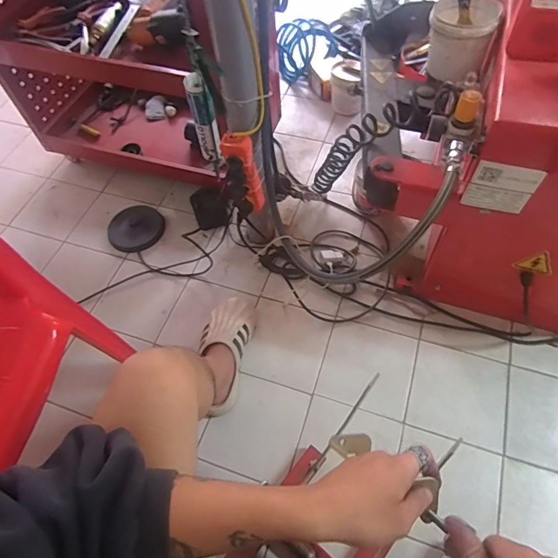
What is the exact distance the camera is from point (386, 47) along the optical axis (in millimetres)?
1143

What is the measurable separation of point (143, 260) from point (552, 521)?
1154mm

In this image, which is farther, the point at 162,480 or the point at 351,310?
the point at 351,310

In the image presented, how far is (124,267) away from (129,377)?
2.729 feet

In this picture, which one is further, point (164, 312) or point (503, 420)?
point (164, 312)

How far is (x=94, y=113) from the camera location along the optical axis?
5.207 ft

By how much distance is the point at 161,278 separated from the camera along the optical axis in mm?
1165

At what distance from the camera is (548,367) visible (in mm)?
963

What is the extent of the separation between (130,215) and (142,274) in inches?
9.25

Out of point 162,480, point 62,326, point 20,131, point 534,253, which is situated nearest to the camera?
point 162,480

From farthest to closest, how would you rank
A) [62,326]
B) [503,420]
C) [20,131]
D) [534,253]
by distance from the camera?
[20,131] > [503,420] > [534,253] > [62,326]

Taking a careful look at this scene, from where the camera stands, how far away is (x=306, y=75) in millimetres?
1624

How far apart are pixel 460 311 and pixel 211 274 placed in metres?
0.67

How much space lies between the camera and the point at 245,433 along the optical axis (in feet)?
3.02

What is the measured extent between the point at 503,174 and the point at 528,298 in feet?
1.11

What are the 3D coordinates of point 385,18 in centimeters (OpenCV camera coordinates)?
(28.3, -69.0, 108.6)

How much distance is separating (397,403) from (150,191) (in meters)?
0.99

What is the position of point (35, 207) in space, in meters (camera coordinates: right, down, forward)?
(-0.824, -0.244, 1.417)

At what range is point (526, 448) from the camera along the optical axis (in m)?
0.87

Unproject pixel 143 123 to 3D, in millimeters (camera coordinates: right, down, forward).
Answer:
(-494, -568, 1513)

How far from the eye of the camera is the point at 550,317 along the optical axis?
905mm

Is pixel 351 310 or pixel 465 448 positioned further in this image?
pixel 351 310

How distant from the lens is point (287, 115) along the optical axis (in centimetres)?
158.4
